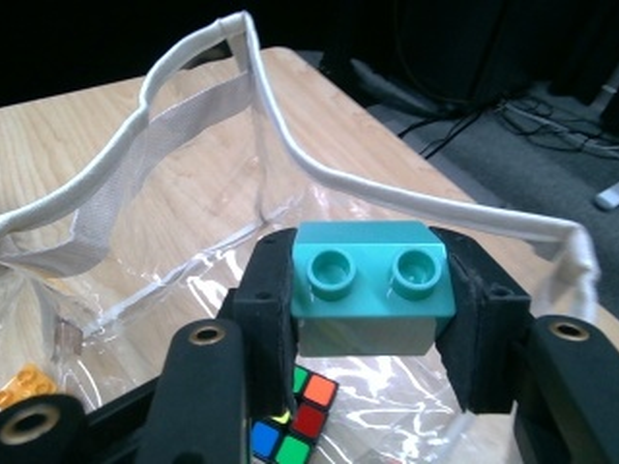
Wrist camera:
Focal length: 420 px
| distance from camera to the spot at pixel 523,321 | 70 millimetres |
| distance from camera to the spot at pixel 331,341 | 89 millimetres |
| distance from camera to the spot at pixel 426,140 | 1565 millimetres |
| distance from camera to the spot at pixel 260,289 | 75 millimetres |
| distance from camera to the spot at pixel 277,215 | 402 millimetres |
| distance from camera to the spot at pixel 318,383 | 248 millimetres |
